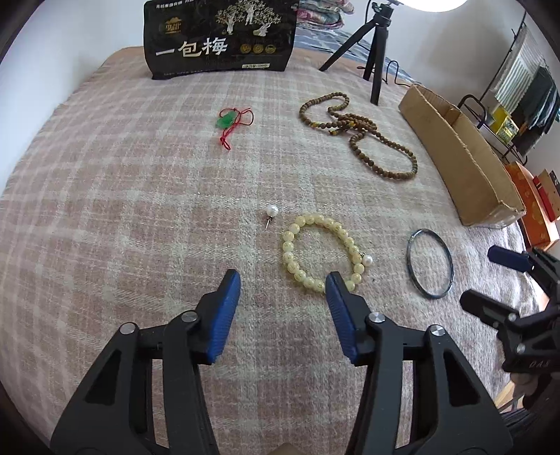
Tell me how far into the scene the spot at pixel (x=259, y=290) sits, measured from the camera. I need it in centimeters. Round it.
13 cm.
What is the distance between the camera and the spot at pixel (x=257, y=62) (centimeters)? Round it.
28 cm.
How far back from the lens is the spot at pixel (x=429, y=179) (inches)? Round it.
9 in.
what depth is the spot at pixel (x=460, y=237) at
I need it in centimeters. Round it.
19 cm.
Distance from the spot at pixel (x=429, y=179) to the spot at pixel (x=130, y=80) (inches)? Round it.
19 in.
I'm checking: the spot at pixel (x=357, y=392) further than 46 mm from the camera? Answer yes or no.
Yes.
